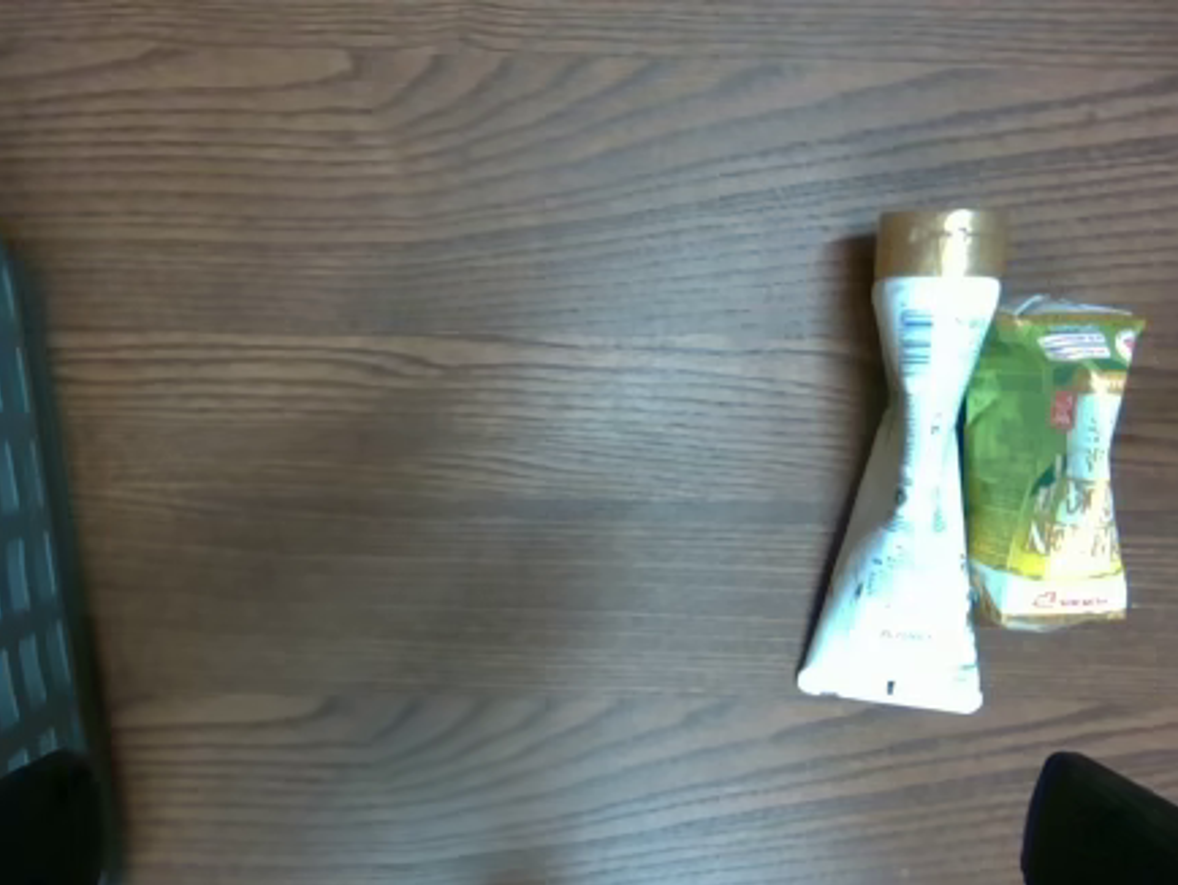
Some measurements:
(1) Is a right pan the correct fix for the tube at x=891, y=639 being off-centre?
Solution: yes
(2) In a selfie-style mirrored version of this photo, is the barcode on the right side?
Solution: no
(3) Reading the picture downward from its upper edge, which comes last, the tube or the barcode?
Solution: the tube
